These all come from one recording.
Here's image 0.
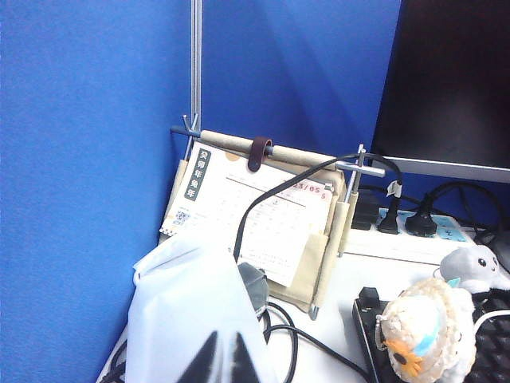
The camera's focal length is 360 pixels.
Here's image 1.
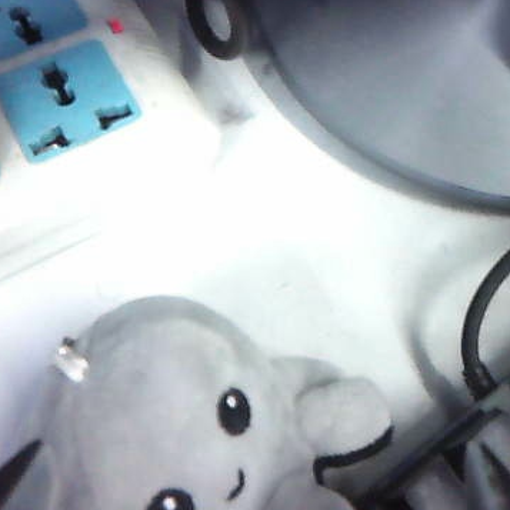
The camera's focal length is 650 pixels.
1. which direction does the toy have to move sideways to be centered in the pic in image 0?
left
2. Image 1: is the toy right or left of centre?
left
